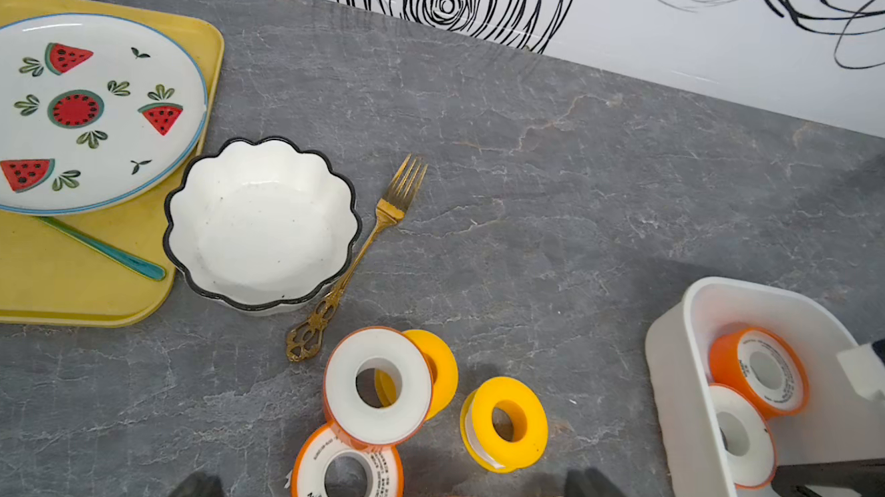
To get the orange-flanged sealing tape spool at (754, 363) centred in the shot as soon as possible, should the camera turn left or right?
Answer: Right
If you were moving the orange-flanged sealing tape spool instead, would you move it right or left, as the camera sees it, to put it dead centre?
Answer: Left
